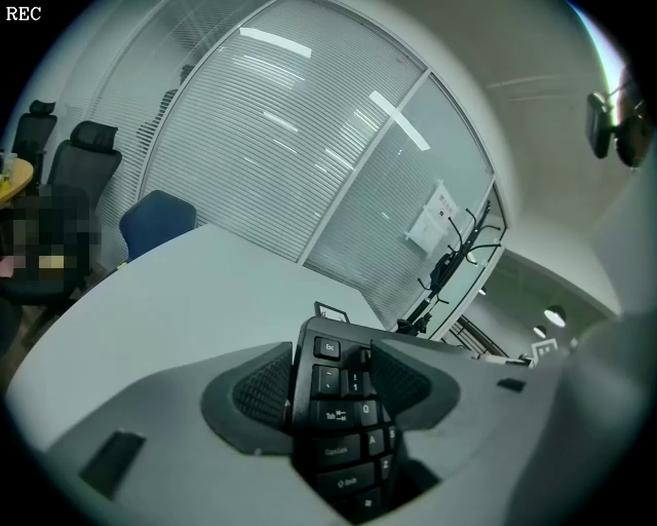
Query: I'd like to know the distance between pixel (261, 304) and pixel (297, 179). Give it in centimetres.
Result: Just about 61.2 cm.
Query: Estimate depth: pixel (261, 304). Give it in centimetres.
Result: Roughly 43.0 cm from the viewpoint.
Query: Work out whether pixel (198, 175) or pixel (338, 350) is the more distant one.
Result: My answer is pixel (198, 175).
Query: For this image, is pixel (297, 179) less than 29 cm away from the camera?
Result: no
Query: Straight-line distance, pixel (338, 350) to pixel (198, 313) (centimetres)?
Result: It comes to 34.9 cm.
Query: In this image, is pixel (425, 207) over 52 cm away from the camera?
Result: yes
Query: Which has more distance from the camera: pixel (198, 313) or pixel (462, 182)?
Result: Looks like pixel (462, 182).
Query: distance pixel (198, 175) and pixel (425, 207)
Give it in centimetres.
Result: Straight line: 135.3 cm.
